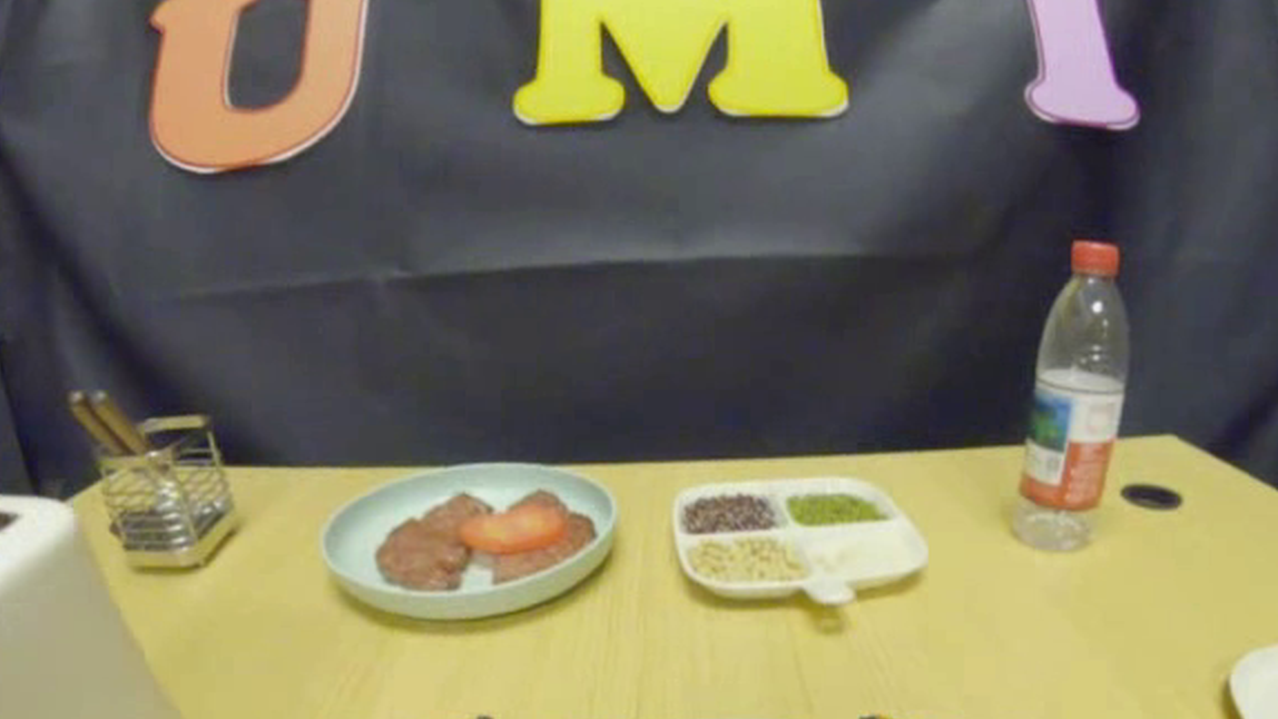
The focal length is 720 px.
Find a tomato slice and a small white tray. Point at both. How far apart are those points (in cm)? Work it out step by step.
Tomato slice: at (506, 533), depth ≈ 45.7 cm
Small white tray: at (862, 555), depth ≈ 43.8 cm
Offset across the image ≈ 23.0 cm
Depth offset = 45.7 - 43.8 = 1.9 cm
Distance = √(offset across the image² + depth offset²) = √(23.0² + 1.9²) = 23.1 cm
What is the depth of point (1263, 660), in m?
0.271
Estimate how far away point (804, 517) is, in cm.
49.5
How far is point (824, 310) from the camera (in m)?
0.755
